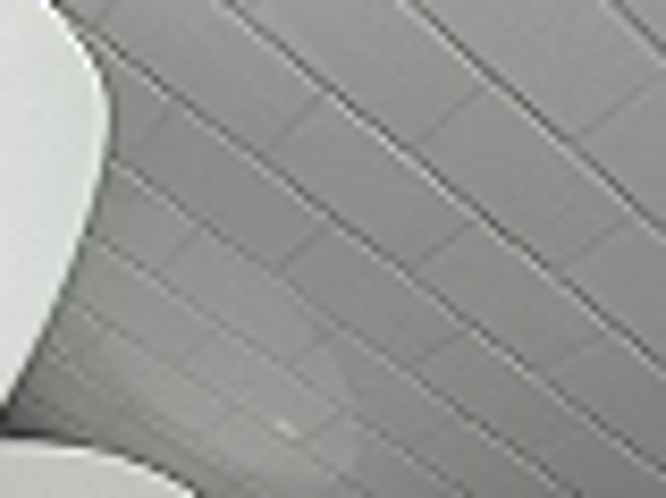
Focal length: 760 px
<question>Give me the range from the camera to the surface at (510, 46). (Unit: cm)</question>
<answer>Approximately 51.6 cm.</answer>
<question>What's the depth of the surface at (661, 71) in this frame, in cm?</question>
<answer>Approximately 52.1 cm.</answer>
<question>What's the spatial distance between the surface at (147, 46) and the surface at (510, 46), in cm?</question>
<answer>Approximately 24.2 cm.</answer>
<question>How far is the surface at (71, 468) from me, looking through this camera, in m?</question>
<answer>Approximately 0.696 m.</answer>
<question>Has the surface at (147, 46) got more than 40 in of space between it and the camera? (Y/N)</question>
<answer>N.</answer>
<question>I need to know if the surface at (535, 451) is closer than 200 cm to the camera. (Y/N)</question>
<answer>Y.</answer>
